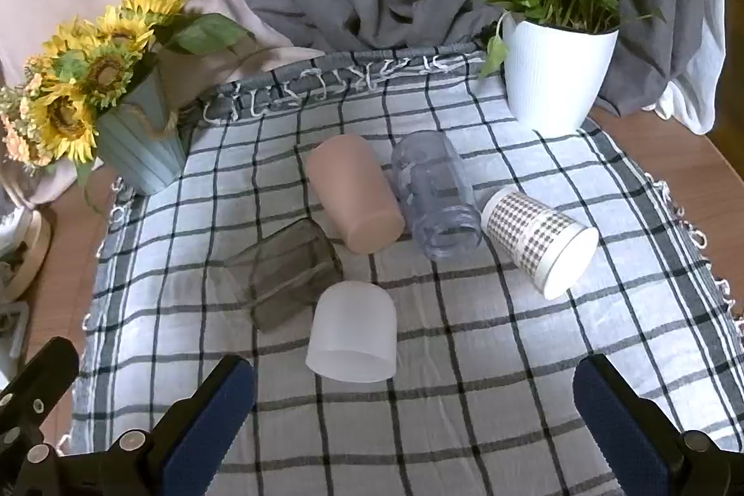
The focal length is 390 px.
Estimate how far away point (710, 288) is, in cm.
31.7
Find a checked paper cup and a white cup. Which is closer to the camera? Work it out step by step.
Checked paper cup: pixel (552, 248), depth ≈ 29.3 cm
White cup: pixel (351, 346), depth ≈ 26.1 cm
Comparison: 26.1 < 29.3
Answer: white cup
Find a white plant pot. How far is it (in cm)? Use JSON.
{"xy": [556, 68], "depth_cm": 37.6}
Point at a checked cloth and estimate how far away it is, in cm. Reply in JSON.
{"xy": [468, 460], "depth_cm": 26.1}
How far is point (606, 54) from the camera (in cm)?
36.2
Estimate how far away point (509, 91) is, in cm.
46.7
